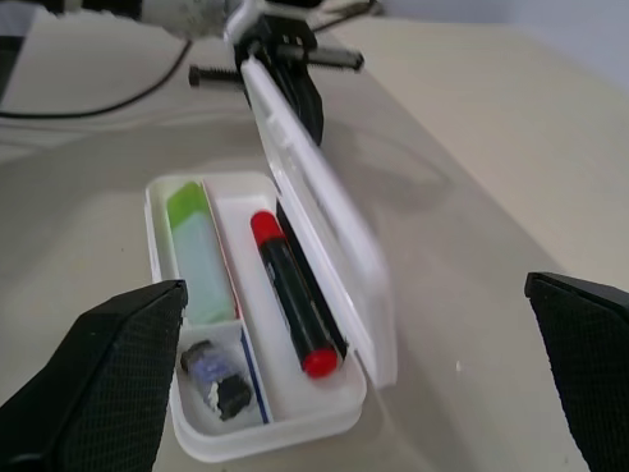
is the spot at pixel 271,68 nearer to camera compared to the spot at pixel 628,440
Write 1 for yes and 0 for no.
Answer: 0
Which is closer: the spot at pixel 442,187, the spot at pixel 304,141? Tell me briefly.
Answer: Should be the spot at pixel 304,141.
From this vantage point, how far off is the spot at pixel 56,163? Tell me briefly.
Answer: It's 36.4 cm away.
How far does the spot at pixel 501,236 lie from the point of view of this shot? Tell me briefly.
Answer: The spot at pixel 501,236 sits about 36.8 cm away.
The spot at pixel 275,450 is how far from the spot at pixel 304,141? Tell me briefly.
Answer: Roughly 13.9 cm.
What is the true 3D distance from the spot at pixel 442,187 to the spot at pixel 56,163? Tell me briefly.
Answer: It comes to 29.7 cm.
